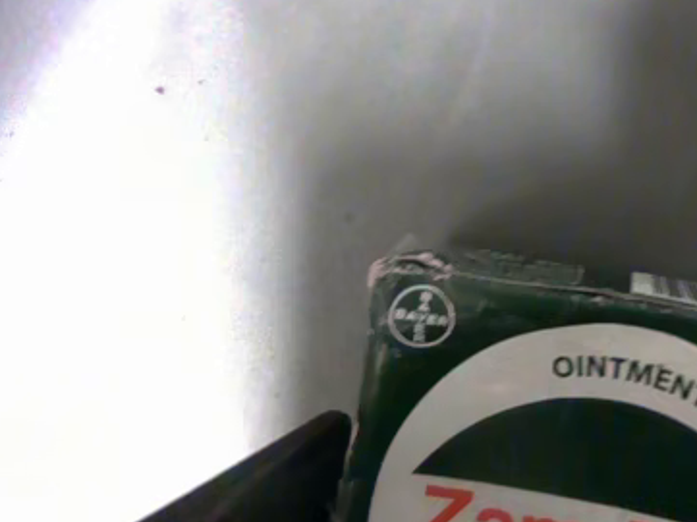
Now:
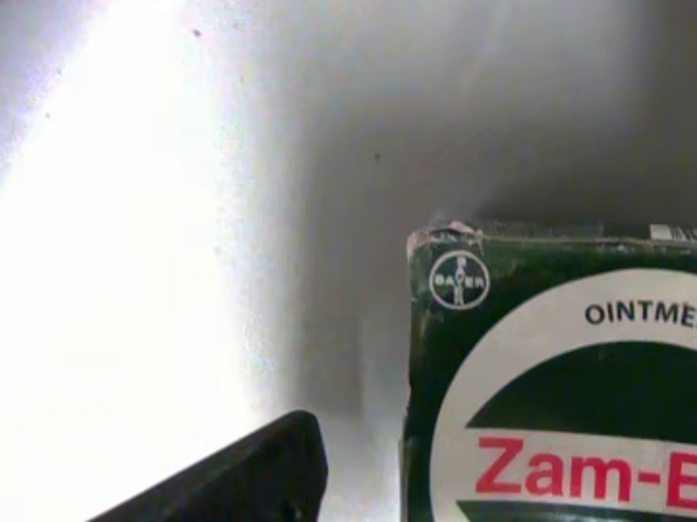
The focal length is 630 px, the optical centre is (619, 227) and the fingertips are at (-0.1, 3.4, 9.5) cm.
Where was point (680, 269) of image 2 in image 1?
[659, 329]
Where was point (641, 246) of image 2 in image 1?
[620, 299]
